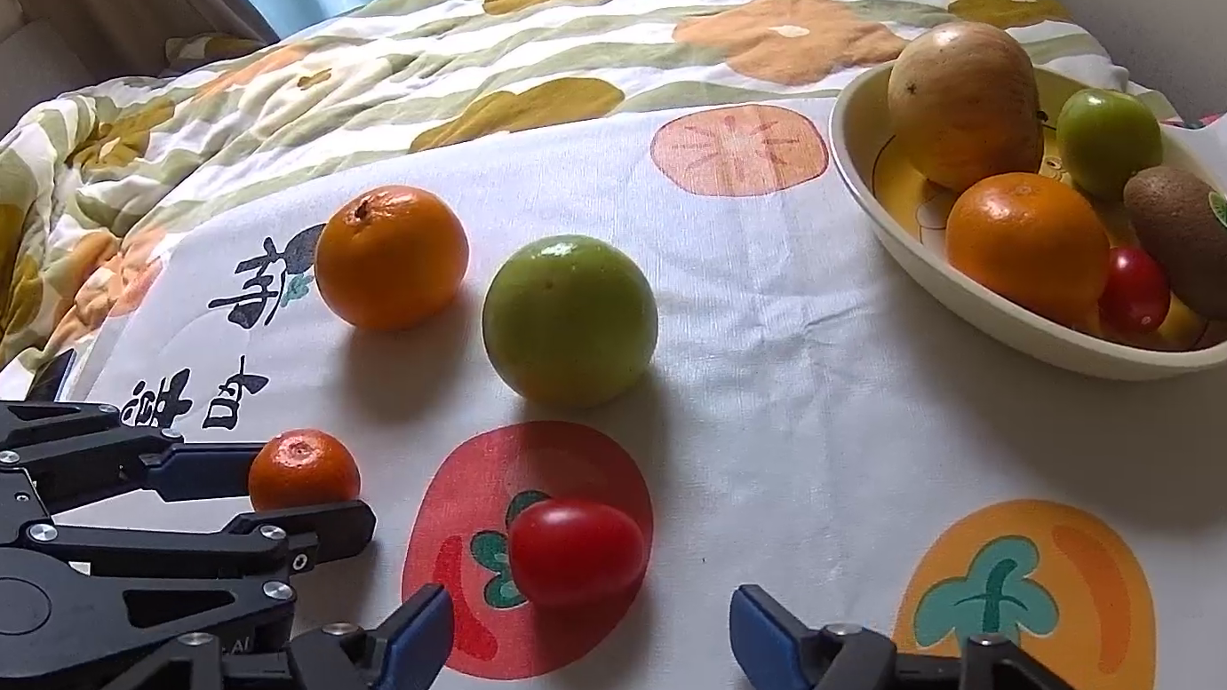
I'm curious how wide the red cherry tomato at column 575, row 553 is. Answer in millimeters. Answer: 36 millimeters
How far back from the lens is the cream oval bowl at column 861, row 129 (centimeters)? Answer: 23.5 centimeters
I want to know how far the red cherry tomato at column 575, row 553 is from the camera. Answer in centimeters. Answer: 16.8 centimeters
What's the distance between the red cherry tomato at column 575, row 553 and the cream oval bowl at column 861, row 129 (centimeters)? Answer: 20.7 centimeters
